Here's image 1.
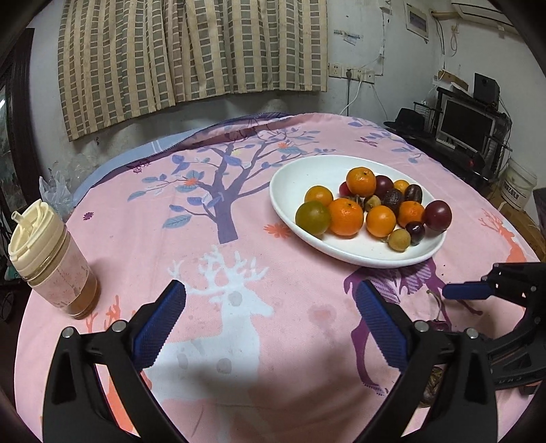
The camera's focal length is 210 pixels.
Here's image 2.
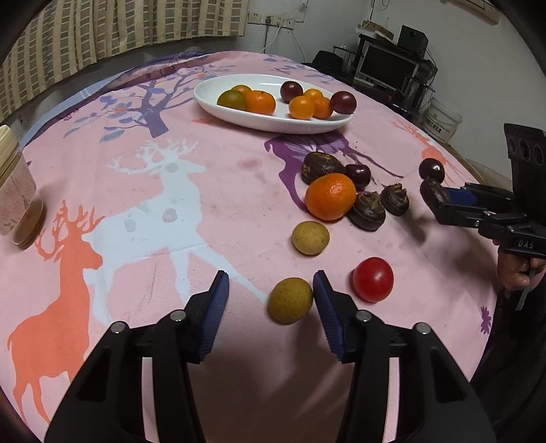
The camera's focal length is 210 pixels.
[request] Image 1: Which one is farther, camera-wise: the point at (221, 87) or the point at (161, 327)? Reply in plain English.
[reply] When the point at (221, 87) and the point at (161, 327) are compared by camera distance, the farther is the point at (221, 87).
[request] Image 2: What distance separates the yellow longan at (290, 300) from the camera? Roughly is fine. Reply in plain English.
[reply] Looking through the camera, the yellow longan at (290, 300) is about 110 mm away.
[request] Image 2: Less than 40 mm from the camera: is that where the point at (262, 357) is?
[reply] Nope
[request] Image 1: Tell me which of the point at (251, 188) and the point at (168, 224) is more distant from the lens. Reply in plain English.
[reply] Comparing the point at (168, 224) and the point at (251, 188), the more distant object is the point at (251, 188).
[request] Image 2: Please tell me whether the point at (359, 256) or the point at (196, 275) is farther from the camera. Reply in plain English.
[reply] Between the point at (196, 275) and the point at (359, 256), the one that lies farther from the camera is the point at (359, 256).
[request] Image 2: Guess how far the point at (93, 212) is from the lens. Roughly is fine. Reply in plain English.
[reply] The picture puts the point at (93, 212) at a depth of 143 mm.
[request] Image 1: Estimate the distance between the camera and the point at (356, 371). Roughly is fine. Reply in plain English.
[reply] Relative to the camera, the point at (356, 371) sits at a depth of 127 mm.
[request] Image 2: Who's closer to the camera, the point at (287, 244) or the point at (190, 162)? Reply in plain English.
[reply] From the camera's viewpoint, the closer of the point at (287, 244) and the point at (190, 162) is the point at (287, 244).
